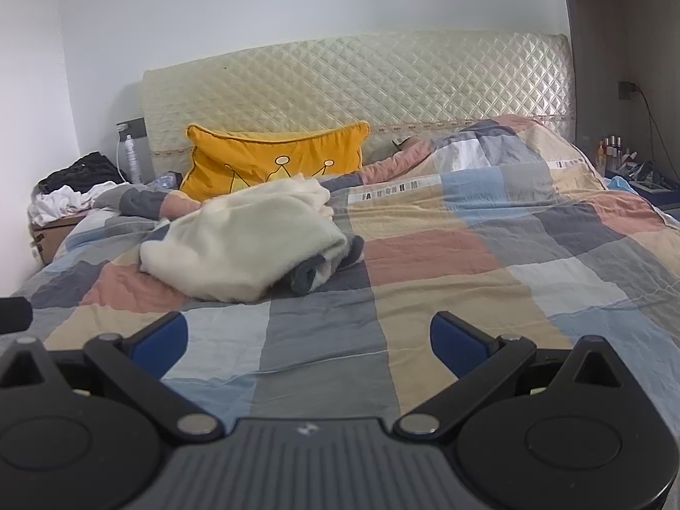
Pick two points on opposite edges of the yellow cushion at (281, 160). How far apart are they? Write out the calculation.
Real size ≈ 59.4 cm
Endpoints: (192, 162), (361, 159)
Size in pixels = √((361 - 192)² + (162 - 159)²) = 169 px
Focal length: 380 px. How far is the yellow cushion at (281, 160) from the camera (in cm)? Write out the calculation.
Depth = focal length · real size / size in pixels = 380 · 59.4 / 169 = 133.6 cm
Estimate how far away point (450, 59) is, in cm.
125.3
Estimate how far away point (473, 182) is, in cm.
88.6
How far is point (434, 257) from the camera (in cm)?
66.6
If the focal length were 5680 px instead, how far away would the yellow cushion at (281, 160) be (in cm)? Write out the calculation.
Depth = focal length · real size / size in pixels = 5680 · 59.4 / 169 = 1996.4 cm
